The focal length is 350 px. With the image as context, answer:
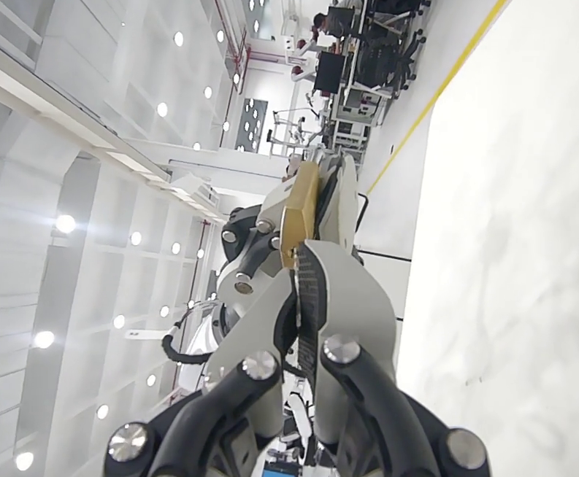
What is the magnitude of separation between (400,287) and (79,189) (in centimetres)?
394.1

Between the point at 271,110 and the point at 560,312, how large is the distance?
6.786 metres

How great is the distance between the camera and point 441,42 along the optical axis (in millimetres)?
3132

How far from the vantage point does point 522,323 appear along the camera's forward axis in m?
0.240

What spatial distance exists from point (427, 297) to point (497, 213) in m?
0.162

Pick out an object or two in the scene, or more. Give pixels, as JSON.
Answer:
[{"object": "key", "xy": [296, 315]}, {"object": "padlock", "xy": [298, 209]}]

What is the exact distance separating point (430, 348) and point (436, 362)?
0.024 meters

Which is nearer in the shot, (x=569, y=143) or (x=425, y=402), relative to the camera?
(x=569, y=143)

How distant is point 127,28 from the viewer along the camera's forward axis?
442.5 cm

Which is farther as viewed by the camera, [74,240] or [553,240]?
[74,240]

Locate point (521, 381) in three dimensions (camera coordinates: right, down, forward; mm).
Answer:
(157, 95, 227)

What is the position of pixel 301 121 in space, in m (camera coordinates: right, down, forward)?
(0.238, -2.077, 6.266)

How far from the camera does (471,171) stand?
0.375 metres

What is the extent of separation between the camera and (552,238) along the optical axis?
0.226 meters

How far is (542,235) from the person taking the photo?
0.238m

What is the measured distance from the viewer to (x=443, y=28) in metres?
3.130

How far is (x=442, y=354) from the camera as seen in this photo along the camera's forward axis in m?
0.362

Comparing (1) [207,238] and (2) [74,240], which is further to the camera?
(1) [207,238]
